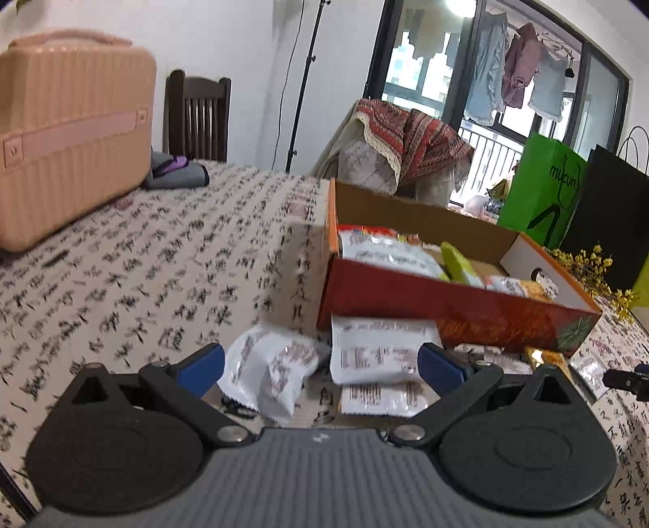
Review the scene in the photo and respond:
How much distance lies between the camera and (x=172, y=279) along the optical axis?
0.26 m

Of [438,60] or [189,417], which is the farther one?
[438,60]

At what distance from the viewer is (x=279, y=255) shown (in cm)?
33.4

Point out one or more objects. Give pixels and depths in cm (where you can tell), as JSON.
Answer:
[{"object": "pink suitcase", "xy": [73, 134]}, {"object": "dark folded cloth", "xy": [179, 173], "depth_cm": 48.6}, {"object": "crumpled white packet", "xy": [272, 370], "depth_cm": 17.8}, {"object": "flat white packet", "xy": [377, 349], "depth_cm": 19.8}]

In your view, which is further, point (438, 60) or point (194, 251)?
point (438, 60)

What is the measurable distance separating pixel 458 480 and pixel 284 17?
1.93 m

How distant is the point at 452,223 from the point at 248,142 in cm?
138.3

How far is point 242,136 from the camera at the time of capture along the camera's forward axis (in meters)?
1.39

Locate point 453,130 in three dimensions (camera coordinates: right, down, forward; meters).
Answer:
(0.559, -0.594, 1.104)

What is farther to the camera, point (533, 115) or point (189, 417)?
point (533, 115)

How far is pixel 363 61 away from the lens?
1.53 m

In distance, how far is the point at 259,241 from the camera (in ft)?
1.16

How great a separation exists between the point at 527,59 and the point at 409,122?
2096mm

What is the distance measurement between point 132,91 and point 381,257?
1.315 feet

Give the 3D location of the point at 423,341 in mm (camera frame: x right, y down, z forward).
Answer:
(74, 51, 209)

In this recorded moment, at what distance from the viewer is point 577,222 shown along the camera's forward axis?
20.86 inches

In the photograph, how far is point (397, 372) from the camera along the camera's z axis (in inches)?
7.21

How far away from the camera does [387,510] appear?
38 mm
